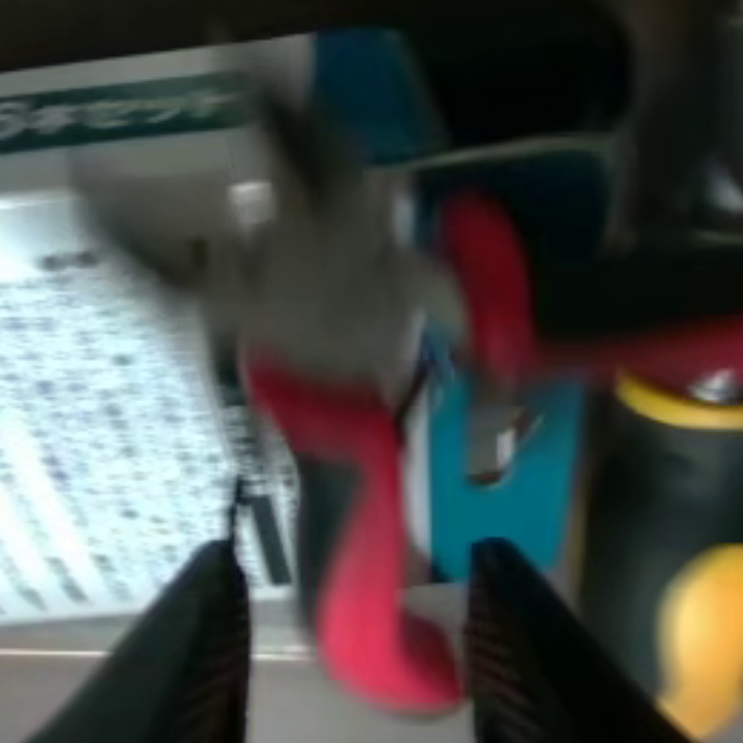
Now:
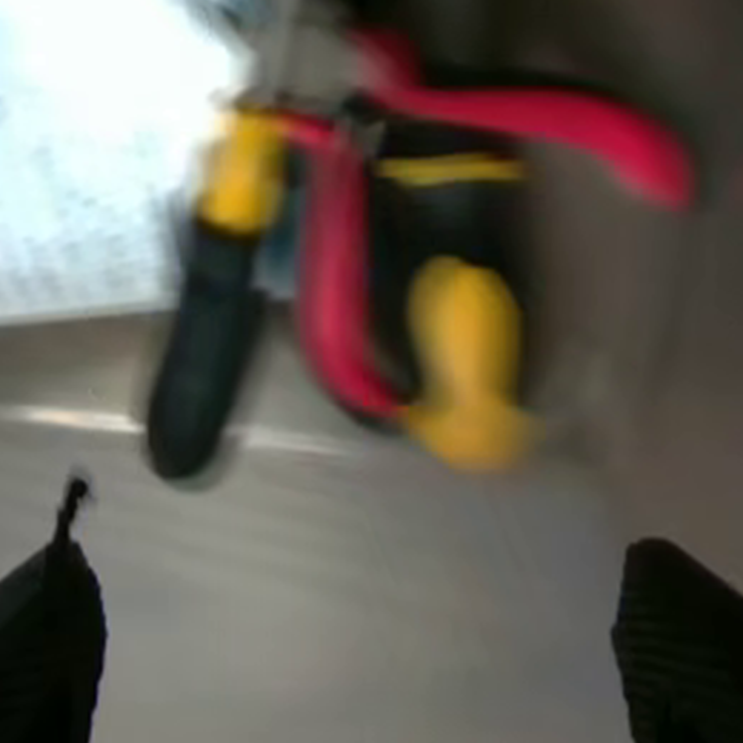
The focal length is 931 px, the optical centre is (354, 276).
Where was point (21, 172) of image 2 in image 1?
[22, 479]
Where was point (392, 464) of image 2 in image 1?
hidden
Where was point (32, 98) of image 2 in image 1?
[36, 391]
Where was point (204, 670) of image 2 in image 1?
out of view
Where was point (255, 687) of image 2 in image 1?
out of view
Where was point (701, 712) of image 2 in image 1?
on the gripper
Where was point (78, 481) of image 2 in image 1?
hidden
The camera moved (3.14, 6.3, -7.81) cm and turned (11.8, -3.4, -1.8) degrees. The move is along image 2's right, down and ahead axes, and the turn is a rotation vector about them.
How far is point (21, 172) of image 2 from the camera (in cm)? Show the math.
Match in image 1: (22, 479)
Lens distortion: small
With the camera's turn undone = (22, 479) rotated by (-11.8, 3.4, 1.8) degrees = (53, 675)
Disparity in y = 675 - 172 = 503 px
Pixels from centre = 675 - 276 = 399 px
Depth = (focal length * move down - pixels from centre * move ahead) / disparity = (931 * 6.3 - 399 * (-7.81)) / 503 = (5865.3 - (-3116.19)) / 503 = 8981.49 / 503 = 17.9 cm
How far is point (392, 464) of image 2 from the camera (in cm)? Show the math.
Match in image 1: hidden, so can't triangulate
Depth by eye ~ 23.6 cm
